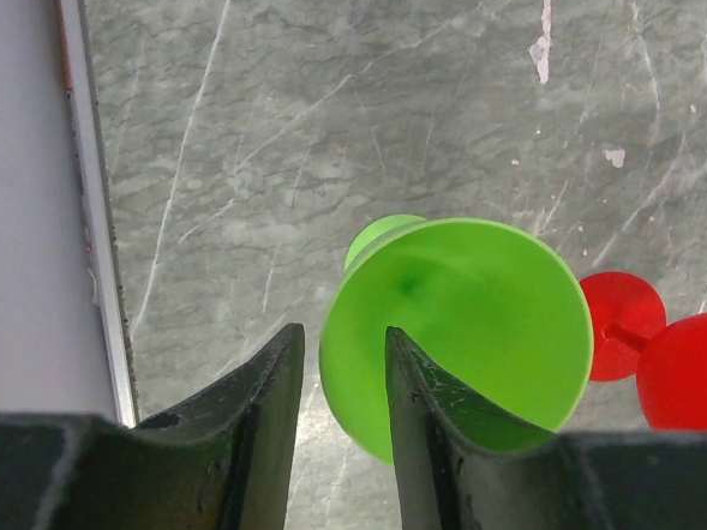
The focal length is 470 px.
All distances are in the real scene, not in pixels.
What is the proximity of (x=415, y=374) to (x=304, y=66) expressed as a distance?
0.786 feet

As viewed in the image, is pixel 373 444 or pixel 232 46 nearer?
pixel 373 444

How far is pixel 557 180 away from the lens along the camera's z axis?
29.7cm

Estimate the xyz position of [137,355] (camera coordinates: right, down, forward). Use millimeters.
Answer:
(-147, 62, 315)

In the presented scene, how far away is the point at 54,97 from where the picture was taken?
1.011 feet

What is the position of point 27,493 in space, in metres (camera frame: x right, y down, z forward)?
(-0.023, 0.016, 0.032)

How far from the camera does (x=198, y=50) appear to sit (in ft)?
0.945

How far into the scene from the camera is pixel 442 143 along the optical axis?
0.967 feet

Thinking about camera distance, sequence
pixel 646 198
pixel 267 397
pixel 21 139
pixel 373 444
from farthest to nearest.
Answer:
1. pixel 646 198
2. pixel 21 139
3. pixel 373 444
4. pixel 267 397

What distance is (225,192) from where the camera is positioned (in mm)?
299

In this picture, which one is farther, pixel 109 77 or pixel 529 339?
pixel 109 77

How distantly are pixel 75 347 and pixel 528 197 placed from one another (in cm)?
31.5

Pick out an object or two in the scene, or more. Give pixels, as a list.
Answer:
- green plastic wine glass (457, 321)

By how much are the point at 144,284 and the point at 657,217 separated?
13.18 inches

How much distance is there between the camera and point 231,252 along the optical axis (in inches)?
11.99

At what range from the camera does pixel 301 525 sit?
332mm

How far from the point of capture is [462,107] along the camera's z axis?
0.292 m

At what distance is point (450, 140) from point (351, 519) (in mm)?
270
